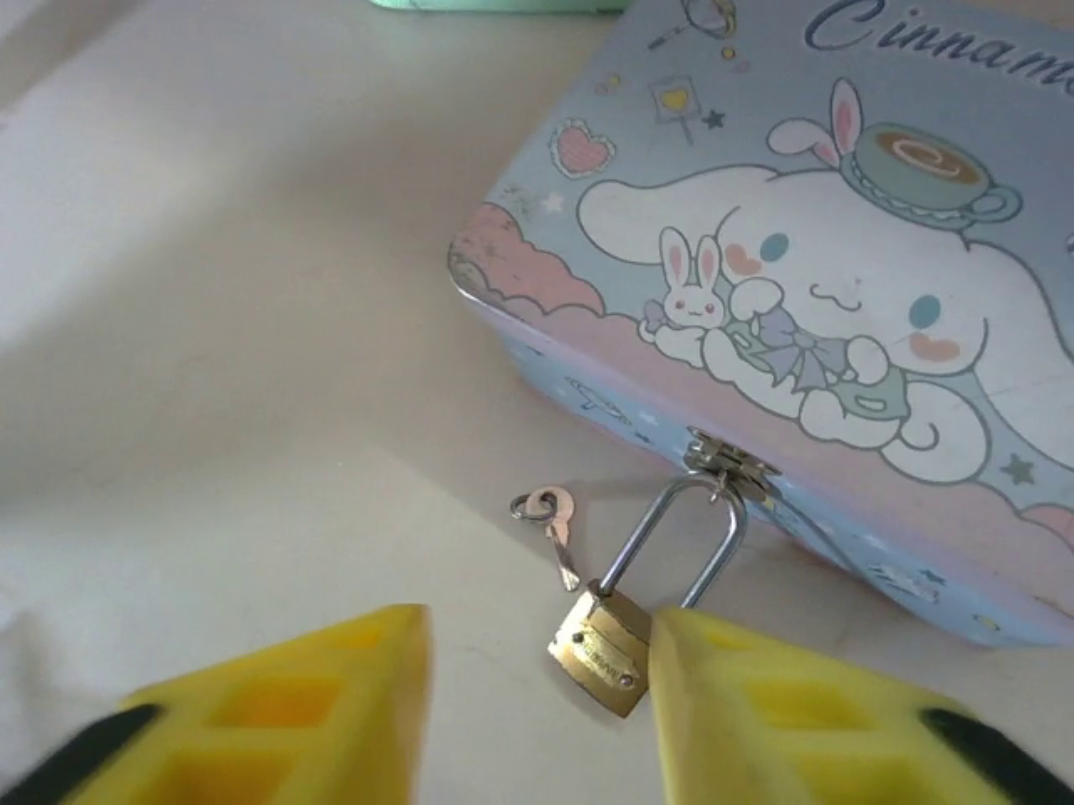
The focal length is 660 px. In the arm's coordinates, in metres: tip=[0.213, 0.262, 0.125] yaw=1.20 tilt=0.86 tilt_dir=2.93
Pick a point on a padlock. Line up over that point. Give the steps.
Padlock: at (601, 643)
Going straight down, the gripper lands at: (605, 649)
Gap right in the picture ≈ -0.001 m
Gap up in the picture ≈ 0.002 m
Picture right, in the arm's axes = (cos(yaw), sin(yaw)) = (cos(1.20), sin(1.20)) = (0.362, 0.932)
Picture up, in the arm's axes = (-sin(yaw), cos(yaw)) = (-0.932, 0.362)
Move = gap right × picture right + gap up × picture up = -0.001 × (0.362, 0.932) + 0.002 × (-0.932, 0.362) = (-0.002, 0.000) m
Goal = tip + move = (0.213, 0.262) + (-0.002, 0.000) = (0.211, 0.262) m
Distance to move = √((-0.002)² + 0.000²) = 0.002 m
Already lined up (within 0.02 m)? 0.002 < 0.02, so yes
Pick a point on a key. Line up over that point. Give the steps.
Key: at (557, 520)
Going straight down, the gripper lands at: (605, 649)
Gap right in the picture ≈ -0.016 m
Gap up in the picture ≈ 0.040 m
Picture right, in the arm's axes = (cos(yaw), sin(yaw)) = (cos(1.20), sin(1.20)) = (0.362, 0.932)
Picture up, in the arm's axes = (-sin(yaw), cos(yaw)) = (-0.932, 0.362)
Move = gap right × picture right + gap up × picture up = -0.016 × (0.362, 0.932) + 0.040 × (-0.932, 0.362) = (-0.043, 0.000) m
Goal = tip + move = (0.213, 0.262) + (-0.043, 0.000) = (0.170, 0.262) m
Distance to move = √((-0.043)² + 0.000²) = 0.043 m
Already lined up (within 0.02 m)? 0.043 ≥ 0.02, so no
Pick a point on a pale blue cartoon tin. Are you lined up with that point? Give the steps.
Pale blue cartoon tin: at (806, 285)
Going straight down, the gripper lands at: (605, 649)
Gap right in the picture ≈ 0.053 m
Gap up in the picture ≈ 0.075 m
Picture right, in the arm's axes = (cos(yaw), sin(yaw)) = (cos(1.20), sin(1.20)) = (0.362, 0.932)
Picture up, in the arm's axes = (-sin(yaw), cos(yaw)) = (-0.932, 0.362)
Move = gap right × picture right + gap up × picture up = 0.053 × (0.362, 0.932) + 0.075 × (-0.932, 0.362) = (-0.051, 0.077) m
Goal = tip + move = (0.213, 0.262) + (-0.051, 0.077) = (0.162, 0.339) m
Distance to move = √((-0.051)² + 0.077²) = 0.092 m
Lined up (within 0.02 m)? 0.092 ≥ 0.02, so no
